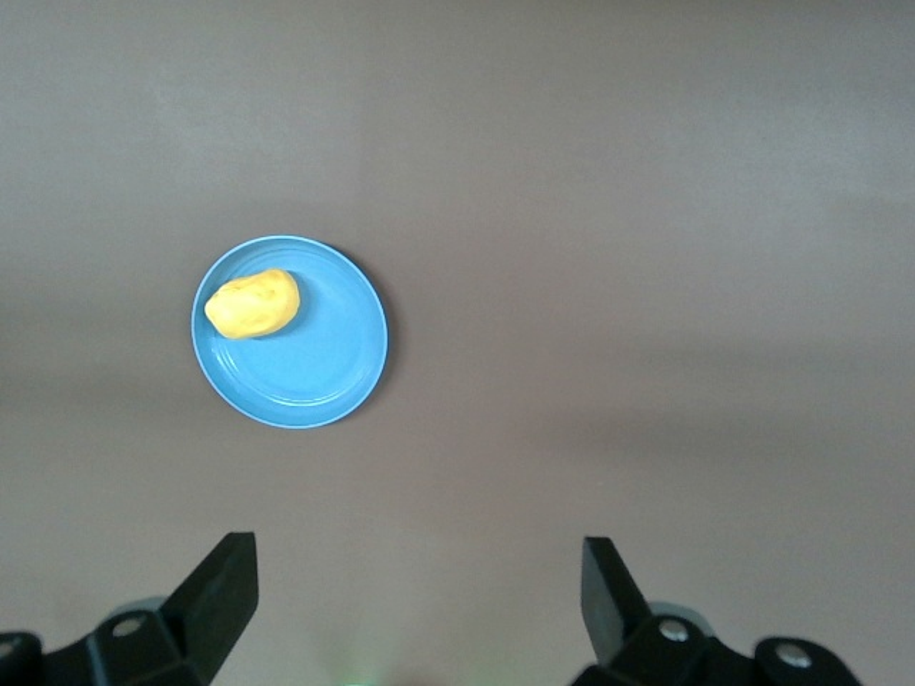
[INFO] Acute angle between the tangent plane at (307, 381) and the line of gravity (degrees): 88
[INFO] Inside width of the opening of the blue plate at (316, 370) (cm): 19
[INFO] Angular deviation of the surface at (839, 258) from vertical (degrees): 90
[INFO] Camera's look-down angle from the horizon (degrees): 77
